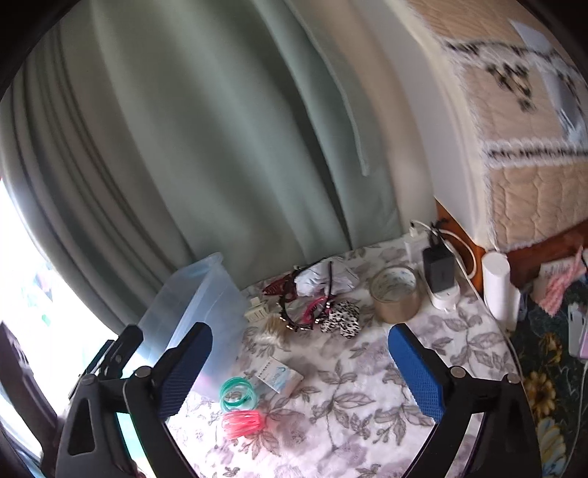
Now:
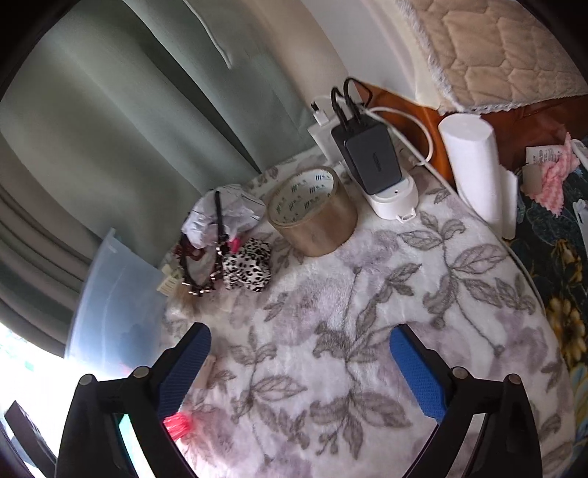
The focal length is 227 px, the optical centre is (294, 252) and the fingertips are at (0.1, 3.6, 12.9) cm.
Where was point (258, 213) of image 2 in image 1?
[353, 284]
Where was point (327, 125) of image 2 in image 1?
[417, 238]
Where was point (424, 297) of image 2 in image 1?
[451, 357]
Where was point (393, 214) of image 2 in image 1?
[443, 306]
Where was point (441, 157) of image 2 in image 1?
[479, 275]
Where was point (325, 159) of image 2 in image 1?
[404, 255]
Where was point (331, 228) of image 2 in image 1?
[406, 308]
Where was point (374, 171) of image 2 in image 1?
[439, 280]
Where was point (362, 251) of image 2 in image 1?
[421, 326]
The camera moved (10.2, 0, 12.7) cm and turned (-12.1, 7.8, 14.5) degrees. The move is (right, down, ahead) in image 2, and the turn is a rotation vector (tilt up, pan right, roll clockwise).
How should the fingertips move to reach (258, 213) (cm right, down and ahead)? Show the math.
Same point in image 1: (353, 284)
Lens distortion: small
Without the rotation = (353, 284) rotated by (12.1, -7.8, -14.5) degrees = (321, 225)
Disparity in x = 321 - 258 = 63 px
Pixels from centre = 321 - 294 = 27 px
Depth = (focal length * move right - pixels from centre * move ahead) / disparity = (227 * 10.2 - 27 * 12.7) / 63 = (2315.4 - 342.9) / 63 = 1972.5 / 63 = 31.3 cm
Right of the camera ≈ -5.2 cm
Down from the camera ≈ -5.5 cm
From the fingertips = (right, down, depth) - fingertips = (-5.2, -5.5, 31.3) - (0.1, 3.6, 12.9) = (-5.3, -9.1, 18.4) cm
Between the fingers? no
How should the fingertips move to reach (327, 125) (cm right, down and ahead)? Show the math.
Same point in image 1: (417, 238)
Lens distortion: too large to triangulate
Estimated depth ≈ 25.7 cm
Right of the camera ≈ 4.3 cm
Down from the camera ≈ -16.5 cm
From the fingertips = (right, down, depth) - fingertips = (4.3, -16.5, 25.7) - (0.1, 3.6, 12.9) = (4.2, -20.1, 12.8) cm
Between the fingers? no
